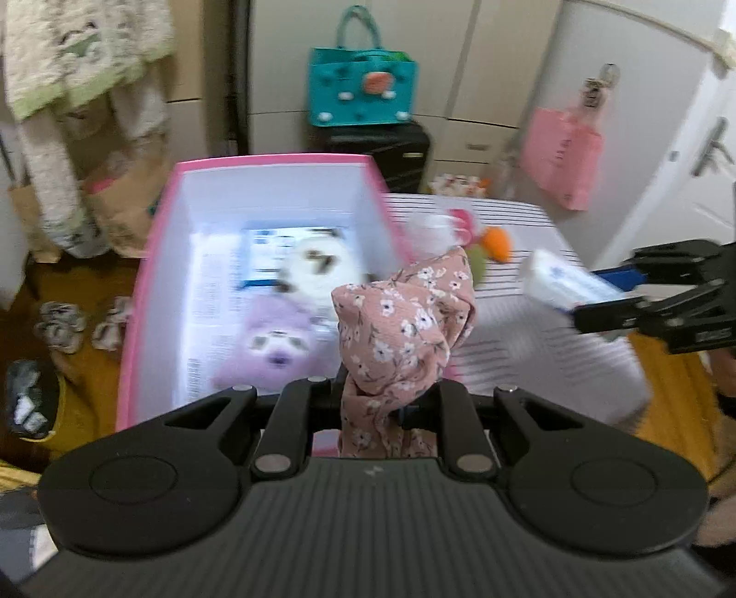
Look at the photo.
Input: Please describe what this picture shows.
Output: A gripper holds a bunched pink floral cloth in front of an open, pink-edged box containing a purple plush item and other objects, beside a striped surface in a room with bags and cabinets.
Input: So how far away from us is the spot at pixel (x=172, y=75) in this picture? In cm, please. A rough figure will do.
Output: 84
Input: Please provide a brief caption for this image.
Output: Gripper holding floral cloth near open box
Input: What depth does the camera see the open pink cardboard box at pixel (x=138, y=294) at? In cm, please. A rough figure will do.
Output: 20
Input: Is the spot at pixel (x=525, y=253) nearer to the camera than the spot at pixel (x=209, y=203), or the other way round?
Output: spot at pixel (x=209, y=203)
